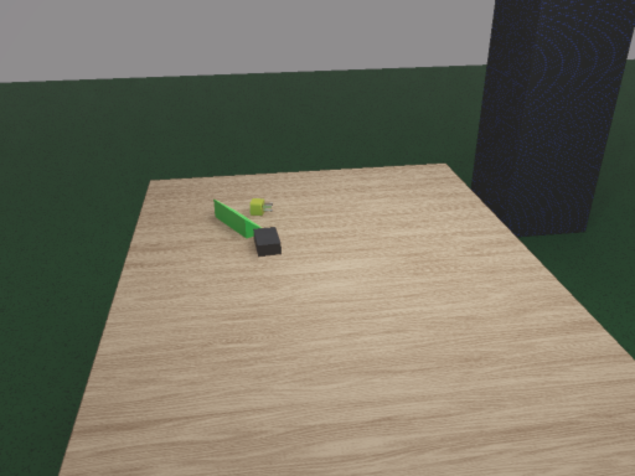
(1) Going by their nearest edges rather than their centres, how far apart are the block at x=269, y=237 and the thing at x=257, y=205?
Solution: 0.096 metres
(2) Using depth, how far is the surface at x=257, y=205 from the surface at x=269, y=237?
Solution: 0.140 metres
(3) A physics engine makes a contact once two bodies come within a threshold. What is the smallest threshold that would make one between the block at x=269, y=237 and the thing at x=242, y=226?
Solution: 0.013 metres
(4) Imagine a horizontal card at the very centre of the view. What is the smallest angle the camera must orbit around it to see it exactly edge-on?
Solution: 28 degrees
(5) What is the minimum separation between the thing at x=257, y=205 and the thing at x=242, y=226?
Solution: 0.010 metres
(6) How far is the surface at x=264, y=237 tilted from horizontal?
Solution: 0 degrees
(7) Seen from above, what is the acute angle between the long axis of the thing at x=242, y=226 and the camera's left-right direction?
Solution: 52 degrees
